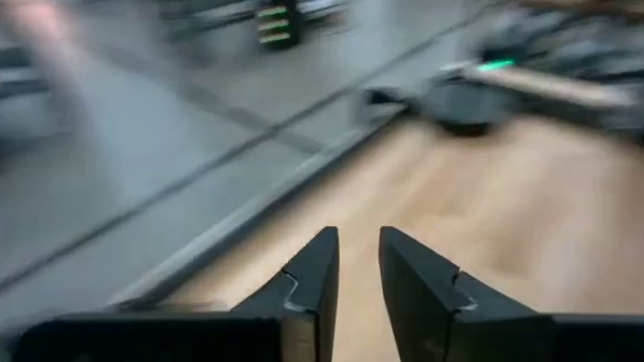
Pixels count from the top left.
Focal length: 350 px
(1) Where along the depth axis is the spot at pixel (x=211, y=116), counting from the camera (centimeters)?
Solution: I'd estimate 267.7 centimeters.
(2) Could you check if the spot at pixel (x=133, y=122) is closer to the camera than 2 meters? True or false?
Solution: False.
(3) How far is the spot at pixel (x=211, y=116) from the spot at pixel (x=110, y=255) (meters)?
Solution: About 1.346 meters apart.
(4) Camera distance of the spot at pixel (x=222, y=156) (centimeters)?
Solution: It's about 223.6 centimeters away.
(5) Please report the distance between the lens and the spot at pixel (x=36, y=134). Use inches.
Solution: Roughly 102.1 inches from the viewpoint.
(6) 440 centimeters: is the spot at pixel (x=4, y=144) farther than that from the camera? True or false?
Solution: False.
